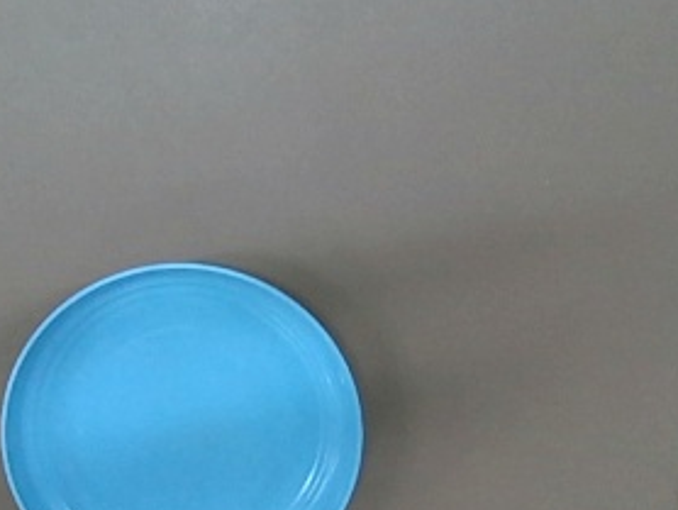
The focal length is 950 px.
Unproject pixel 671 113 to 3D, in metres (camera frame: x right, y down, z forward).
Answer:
(0.178, -0.075, 0.534)

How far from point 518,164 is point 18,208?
27.0 centimetres

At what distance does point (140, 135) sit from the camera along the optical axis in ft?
1.647

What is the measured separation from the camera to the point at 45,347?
1.636ft

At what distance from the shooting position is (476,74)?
0.518m

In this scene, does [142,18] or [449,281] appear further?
[449,281]

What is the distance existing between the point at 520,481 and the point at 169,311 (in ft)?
0.755

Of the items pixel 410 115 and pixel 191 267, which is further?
pixel 410 115

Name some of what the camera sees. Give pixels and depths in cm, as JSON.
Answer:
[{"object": "blue plate", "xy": [186, 433], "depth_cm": 52.4}]

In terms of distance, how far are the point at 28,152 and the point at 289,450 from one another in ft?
0.710

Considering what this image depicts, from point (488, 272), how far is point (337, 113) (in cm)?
12.1

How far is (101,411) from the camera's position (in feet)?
1.696

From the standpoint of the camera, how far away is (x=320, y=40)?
0.506m

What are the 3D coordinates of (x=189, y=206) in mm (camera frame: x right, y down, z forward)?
(-82, -26, 511)

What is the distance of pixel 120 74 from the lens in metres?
0.496

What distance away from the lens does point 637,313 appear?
21.64 inches

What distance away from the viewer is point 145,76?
0.498m
